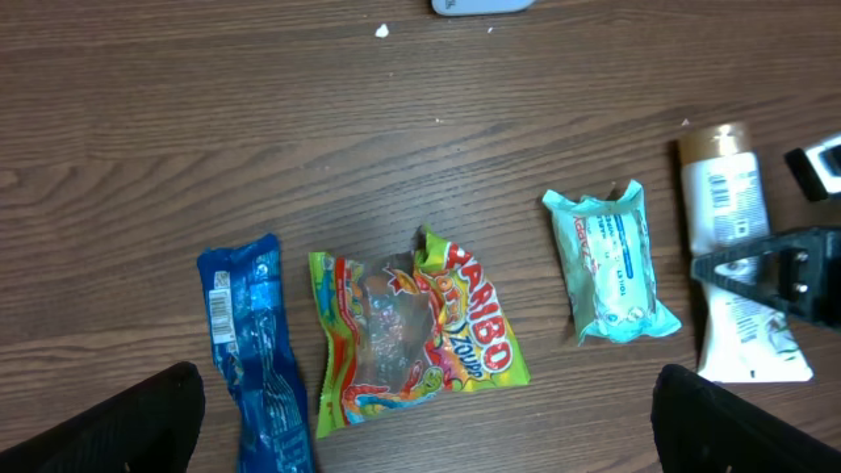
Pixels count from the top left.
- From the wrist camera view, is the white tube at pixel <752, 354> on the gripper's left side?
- No.
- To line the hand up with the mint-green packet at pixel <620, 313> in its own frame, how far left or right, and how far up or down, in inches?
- Right: 5.7 inches and down: 4.4 inches.
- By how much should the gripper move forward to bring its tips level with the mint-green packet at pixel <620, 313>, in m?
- 0.181 metres.
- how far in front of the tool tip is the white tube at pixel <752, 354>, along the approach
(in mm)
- 184 millimetres.
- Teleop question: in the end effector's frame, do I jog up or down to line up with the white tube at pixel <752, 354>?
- Down.
